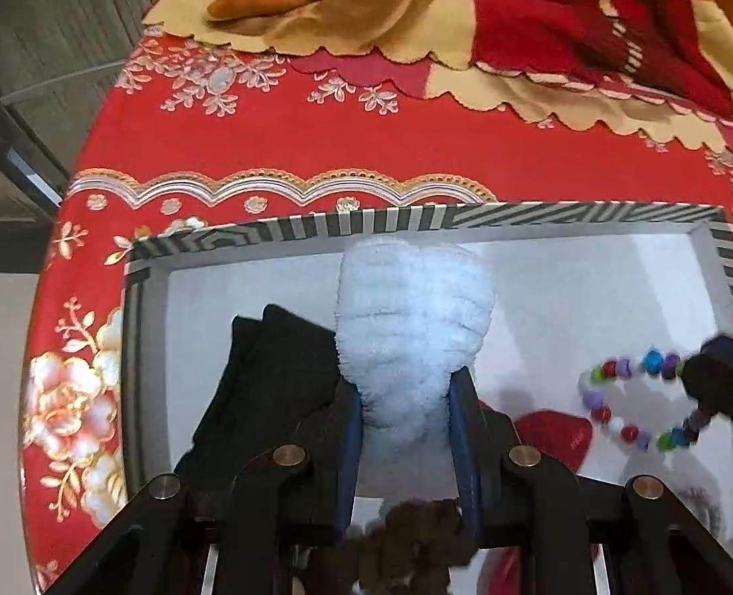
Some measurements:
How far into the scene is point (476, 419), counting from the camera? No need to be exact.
About 9cm
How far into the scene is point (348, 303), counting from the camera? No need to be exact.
About 11cm
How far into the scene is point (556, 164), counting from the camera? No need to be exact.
About 23cm
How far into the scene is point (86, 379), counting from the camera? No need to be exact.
About 18cm
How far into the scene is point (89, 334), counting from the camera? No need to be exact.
About 18cm
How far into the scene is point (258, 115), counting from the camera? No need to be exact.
About 23cm
